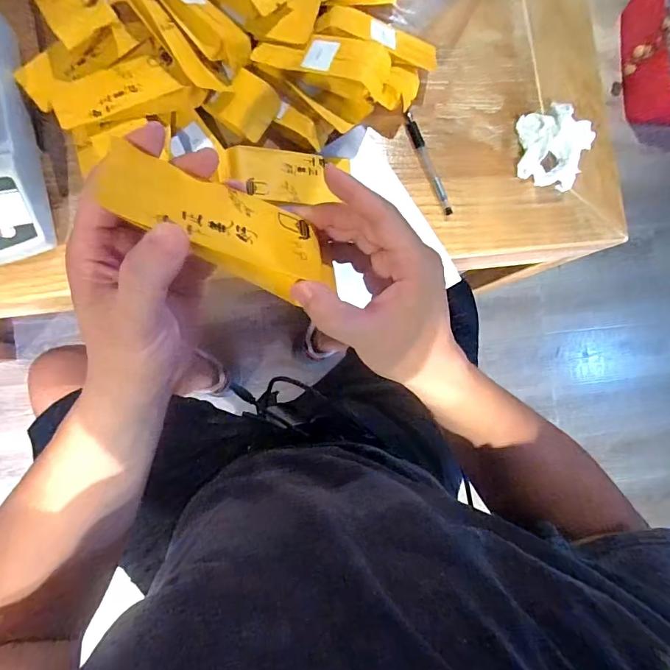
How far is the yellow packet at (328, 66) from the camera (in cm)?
43.7
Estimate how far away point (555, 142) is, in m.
0.488
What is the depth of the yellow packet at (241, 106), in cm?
43.8
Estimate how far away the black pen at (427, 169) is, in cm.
49.0
